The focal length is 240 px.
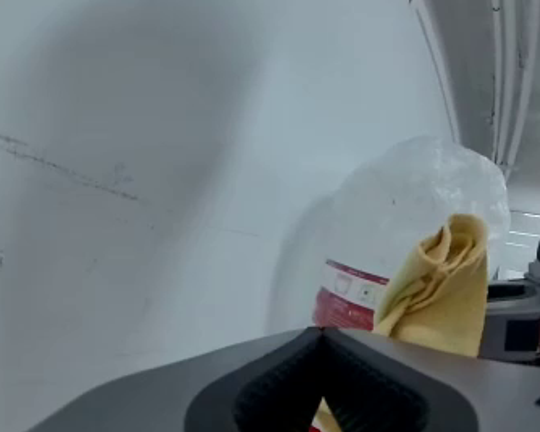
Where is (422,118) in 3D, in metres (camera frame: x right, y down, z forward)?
(0.585, -0.386, 0.792)

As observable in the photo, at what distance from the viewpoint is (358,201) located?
317 mm

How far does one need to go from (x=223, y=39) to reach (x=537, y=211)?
4.858 meters

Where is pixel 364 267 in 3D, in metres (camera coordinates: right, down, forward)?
(0.117, 0.066, 0.287)

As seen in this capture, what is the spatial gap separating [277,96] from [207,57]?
0.110m

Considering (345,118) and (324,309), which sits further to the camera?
(345,118)

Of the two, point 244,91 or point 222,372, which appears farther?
point 244,91

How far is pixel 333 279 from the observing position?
1.060 feet

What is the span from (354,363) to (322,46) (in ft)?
1.460

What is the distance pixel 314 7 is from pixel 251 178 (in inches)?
12.26

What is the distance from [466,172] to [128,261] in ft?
1.239

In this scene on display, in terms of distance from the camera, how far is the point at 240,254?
0.324m

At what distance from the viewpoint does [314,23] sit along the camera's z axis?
1.092 feet

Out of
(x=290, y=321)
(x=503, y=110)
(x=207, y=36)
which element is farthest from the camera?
(x=503, y=110)

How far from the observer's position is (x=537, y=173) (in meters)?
2.430

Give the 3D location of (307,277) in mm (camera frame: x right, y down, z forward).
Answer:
(66, 111, 427)

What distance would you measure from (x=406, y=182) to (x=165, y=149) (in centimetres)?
26.0

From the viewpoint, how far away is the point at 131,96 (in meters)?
0.203

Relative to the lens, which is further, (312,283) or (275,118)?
(312,283)

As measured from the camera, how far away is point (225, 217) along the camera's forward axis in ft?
0.982

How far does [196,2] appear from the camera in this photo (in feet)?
0.704

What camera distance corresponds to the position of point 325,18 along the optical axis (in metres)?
0.347

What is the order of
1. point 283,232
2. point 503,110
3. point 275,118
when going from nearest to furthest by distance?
point 275,118, point 283,232, point 503,110
